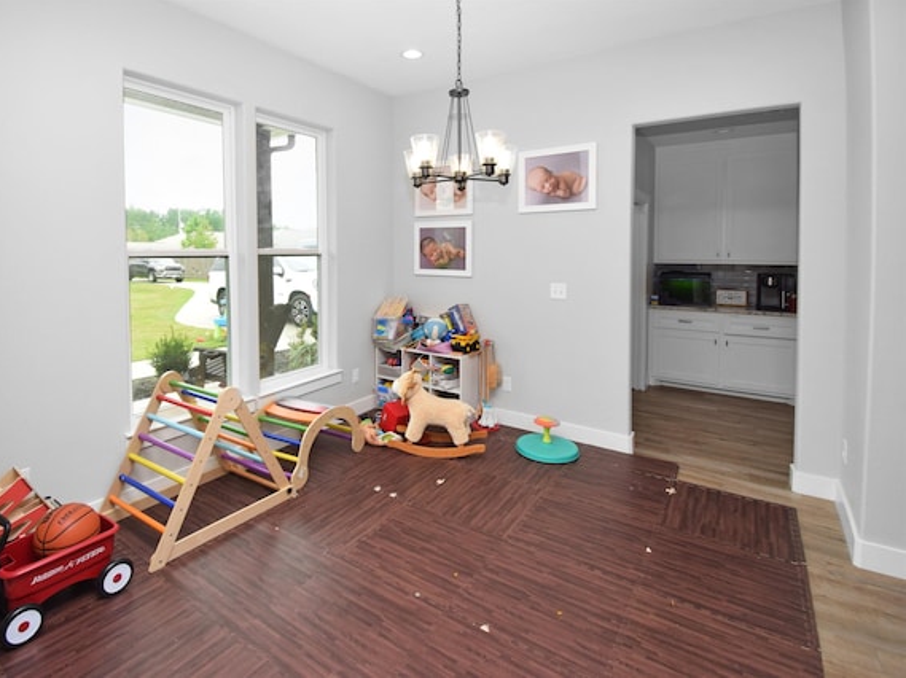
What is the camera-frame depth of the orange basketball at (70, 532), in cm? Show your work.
Edge pixels: (32, 543), (100, 515)
Physical span across the view ≈ 29.2 cm
Span in pixels = √((100 − 32)² + (543 − 515)²) = 74 px
Focal length ≈ 540 px
Depth = focal length × physical span ÷ span in pixels = 540 × 29.2 ÷ 74 = 213.1 cm
